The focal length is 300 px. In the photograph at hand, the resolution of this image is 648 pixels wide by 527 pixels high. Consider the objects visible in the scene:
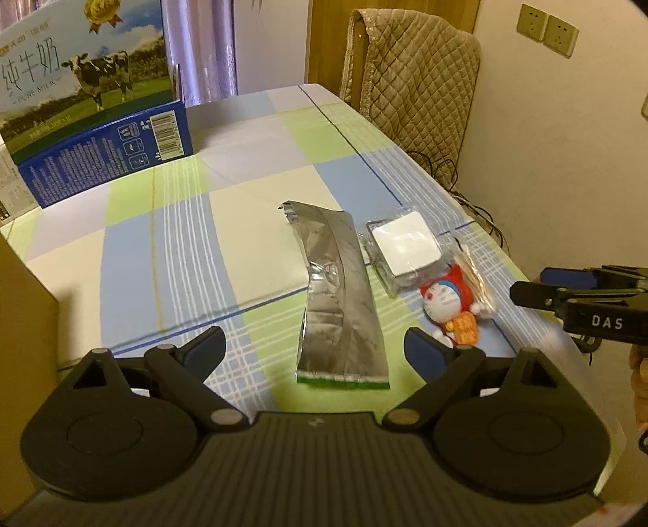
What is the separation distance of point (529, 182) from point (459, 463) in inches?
33.92

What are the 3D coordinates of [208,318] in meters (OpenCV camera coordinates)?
(-0.097, 0.056, 0.258)

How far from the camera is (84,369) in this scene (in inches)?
2.63

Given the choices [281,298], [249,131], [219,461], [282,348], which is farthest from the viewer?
[249,131]

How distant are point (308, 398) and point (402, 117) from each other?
674 mm

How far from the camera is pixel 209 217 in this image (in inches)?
13.07

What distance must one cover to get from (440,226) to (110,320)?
0.381 m

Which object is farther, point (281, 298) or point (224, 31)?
point (224, 31)

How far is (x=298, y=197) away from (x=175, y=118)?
206mm

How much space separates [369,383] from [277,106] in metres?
0.492

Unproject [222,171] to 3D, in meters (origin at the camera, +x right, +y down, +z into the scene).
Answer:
(-0.126, -0.115, 0.385)

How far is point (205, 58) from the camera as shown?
1.054m

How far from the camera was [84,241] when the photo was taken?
11.76 inches

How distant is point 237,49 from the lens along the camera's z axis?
3.413 ft

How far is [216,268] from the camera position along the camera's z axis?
292 mm

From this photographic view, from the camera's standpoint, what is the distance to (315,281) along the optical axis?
22.4 cm

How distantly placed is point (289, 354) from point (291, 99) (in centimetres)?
48.2

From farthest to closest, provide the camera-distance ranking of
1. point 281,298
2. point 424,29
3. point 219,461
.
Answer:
point 424,29 → point 281,298 → point 219,461

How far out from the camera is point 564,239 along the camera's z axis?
59.8cm

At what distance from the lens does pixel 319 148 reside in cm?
42.5

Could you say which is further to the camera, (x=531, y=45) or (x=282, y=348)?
(x=531, y=45)

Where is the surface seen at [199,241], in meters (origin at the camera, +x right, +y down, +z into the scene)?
(-0.126, -0.017, 0.311)

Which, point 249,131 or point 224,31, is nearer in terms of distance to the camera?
point 249,131
